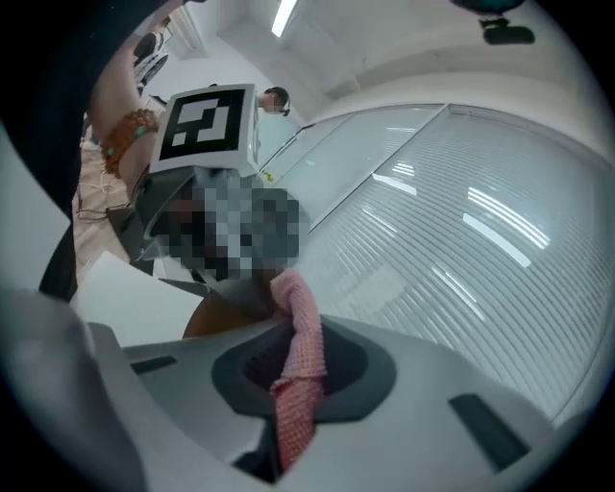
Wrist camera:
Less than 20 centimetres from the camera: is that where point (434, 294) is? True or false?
false
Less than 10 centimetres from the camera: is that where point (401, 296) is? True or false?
false
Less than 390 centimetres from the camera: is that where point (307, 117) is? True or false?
true
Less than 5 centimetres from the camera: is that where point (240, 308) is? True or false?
false
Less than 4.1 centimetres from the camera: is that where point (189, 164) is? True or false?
false
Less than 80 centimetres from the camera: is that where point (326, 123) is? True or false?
false
